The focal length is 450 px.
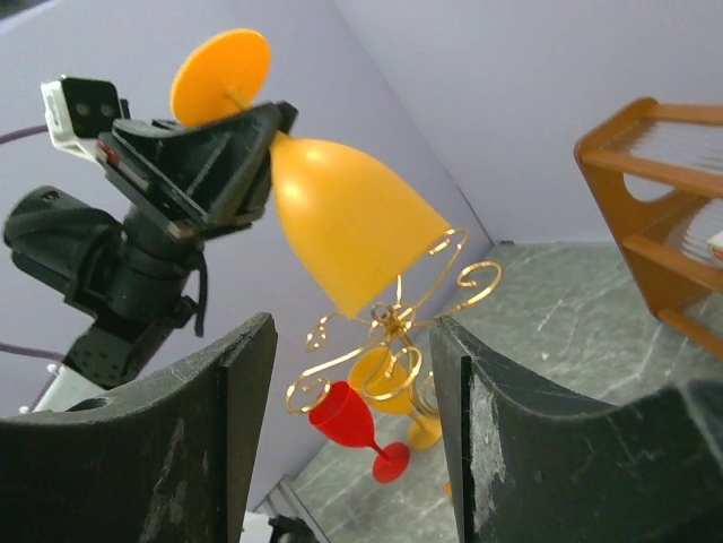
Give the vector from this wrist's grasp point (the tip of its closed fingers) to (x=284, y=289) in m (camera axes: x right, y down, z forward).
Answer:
(-0.163, 0.023, 0.714)

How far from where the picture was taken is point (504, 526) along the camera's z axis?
76 mm

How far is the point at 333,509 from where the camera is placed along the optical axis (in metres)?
0.742

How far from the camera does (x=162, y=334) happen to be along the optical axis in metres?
0.373

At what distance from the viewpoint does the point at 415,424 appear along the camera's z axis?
76.4cm

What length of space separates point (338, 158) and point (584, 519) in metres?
0.222

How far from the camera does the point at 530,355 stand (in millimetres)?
742

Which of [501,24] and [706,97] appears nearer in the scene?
[706,97]

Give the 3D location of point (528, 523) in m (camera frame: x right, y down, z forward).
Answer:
(0.024, 0.039, 0.067)

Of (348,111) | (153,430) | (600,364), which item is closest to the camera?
(153,430)

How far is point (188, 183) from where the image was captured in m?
0.281

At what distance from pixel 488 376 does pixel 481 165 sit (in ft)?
3.044

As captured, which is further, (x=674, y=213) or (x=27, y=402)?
(x=27, y=402)

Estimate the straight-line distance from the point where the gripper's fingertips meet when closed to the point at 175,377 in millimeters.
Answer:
70

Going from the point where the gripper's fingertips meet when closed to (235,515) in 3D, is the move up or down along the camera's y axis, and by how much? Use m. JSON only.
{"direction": "down", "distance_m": 0.042}

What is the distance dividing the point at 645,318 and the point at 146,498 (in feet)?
2.442

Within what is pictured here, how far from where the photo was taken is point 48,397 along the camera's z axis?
0.370m

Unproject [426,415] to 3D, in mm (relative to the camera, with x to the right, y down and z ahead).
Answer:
(95, 247, 744)

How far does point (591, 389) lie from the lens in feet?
2.027

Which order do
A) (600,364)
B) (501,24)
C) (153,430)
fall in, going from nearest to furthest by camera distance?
(153,430) → (600,364) → (501,24)

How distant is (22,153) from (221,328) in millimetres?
410

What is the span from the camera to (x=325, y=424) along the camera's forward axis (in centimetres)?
65.3

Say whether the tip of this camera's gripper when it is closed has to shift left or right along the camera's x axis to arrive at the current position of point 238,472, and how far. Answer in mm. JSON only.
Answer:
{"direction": "left", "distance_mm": 29}

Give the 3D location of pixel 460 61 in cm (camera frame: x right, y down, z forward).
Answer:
(16.3, -37.1, 79.5)

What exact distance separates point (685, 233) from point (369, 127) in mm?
612

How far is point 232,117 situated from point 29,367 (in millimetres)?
664

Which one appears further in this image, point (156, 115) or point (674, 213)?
point (156, 115)
